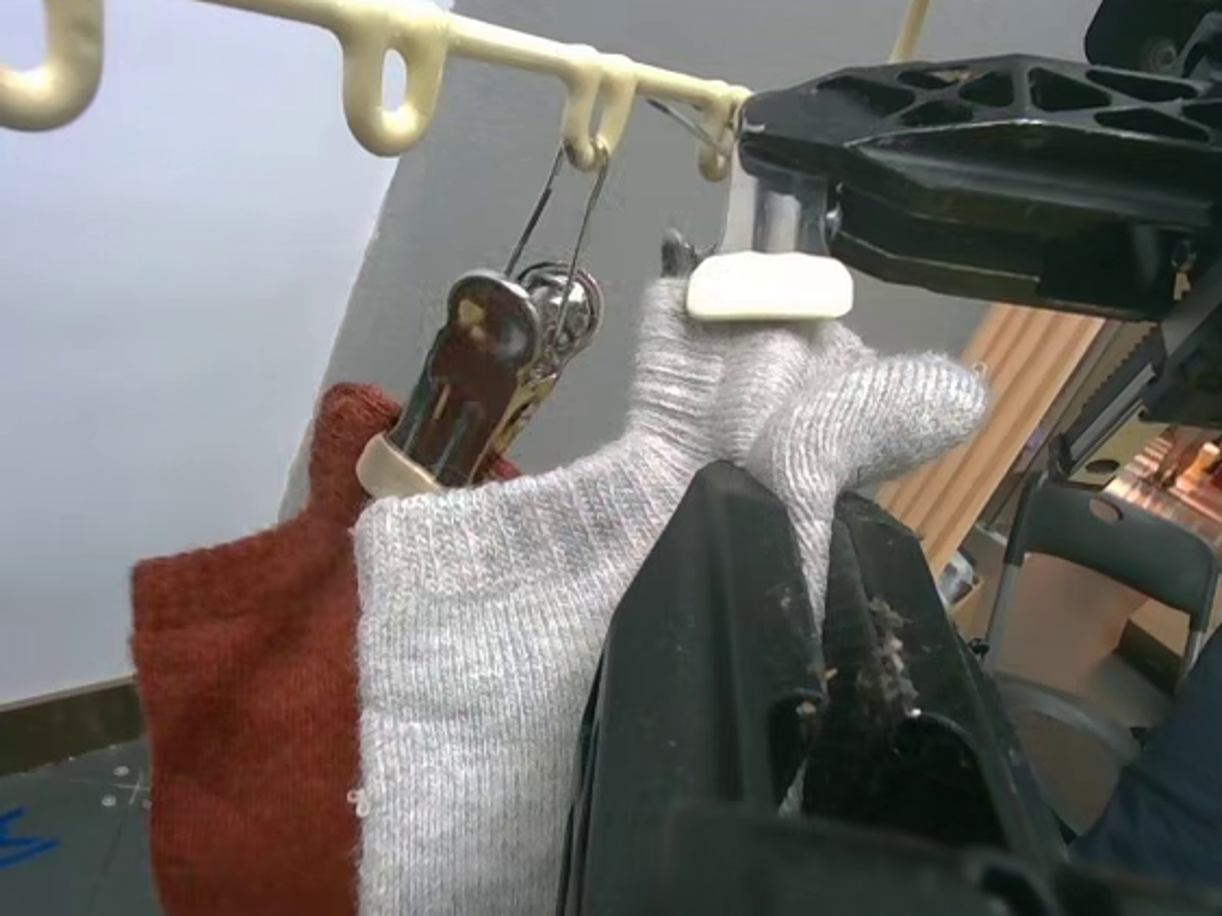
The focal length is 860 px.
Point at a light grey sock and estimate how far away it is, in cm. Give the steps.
Position in the image: (493, 582)
Endpoints: (360, 891), (714, 326)
Size in pixels = √((714 − 360)² + (891 − 326)²) = 667 px
Real size ≈ 7.6 cm
Distance = focal length × real size ÷ size in pixels = 860 × 7.6 ÷ 667 = 9.8 cm
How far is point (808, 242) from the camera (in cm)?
11.6
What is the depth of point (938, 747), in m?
0.062
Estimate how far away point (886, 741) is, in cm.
6.3
